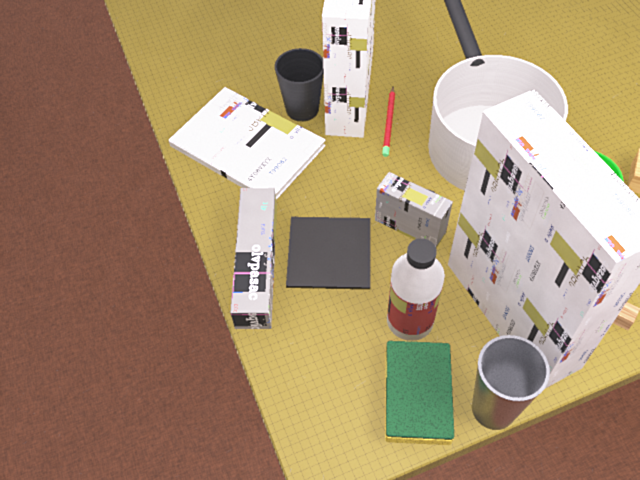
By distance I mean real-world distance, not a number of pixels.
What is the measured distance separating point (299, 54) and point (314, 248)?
0.941 ft

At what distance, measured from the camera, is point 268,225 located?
2.987 feet

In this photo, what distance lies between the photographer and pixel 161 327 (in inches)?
66.41

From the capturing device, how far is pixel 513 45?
113.8 centimetres

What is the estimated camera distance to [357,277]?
2.980 feet

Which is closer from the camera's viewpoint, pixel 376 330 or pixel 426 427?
pixel 426 427

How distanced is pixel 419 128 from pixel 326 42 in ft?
0.705

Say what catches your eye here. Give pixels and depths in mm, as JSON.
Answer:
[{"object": "box", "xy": [254, 259], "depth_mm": 883}, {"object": "cube", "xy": [627, 316], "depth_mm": 852}]

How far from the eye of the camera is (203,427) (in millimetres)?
1554

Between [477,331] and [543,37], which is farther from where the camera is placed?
[543,37]

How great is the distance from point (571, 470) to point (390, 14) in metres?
0.968

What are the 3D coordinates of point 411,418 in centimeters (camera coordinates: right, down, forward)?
(9.8, 19.2, 78.8)

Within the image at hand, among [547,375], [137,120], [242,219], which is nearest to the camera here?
[547,375]

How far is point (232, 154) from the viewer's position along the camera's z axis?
1.013 meters

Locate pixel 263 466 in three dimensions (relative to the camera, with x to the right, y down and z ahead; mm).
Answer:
(-116, 465, 1505)

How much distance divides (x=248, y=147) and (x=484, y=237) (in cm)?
37.8

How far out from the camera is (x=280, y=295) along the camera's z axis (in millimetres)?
903

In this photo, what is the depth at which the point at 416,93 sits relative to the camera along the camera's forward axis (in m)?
1.086
